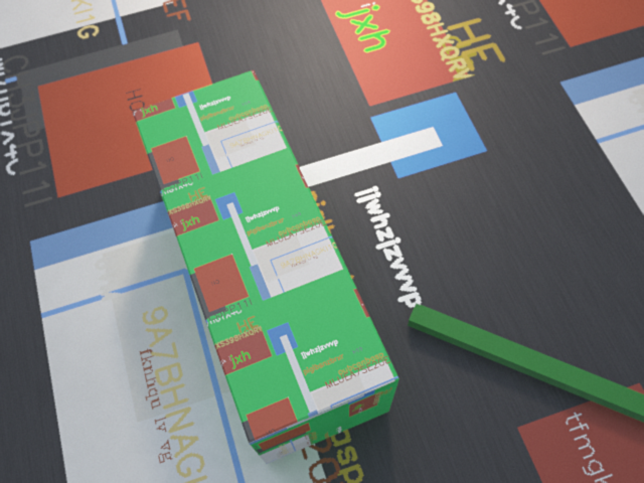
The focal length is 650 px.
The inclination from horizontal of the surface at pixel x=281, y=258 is 0°.
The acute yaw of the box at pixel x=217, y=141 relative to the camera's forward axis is 19°.
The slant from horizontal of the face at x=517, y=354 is 0°.
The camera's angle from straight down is 26°.
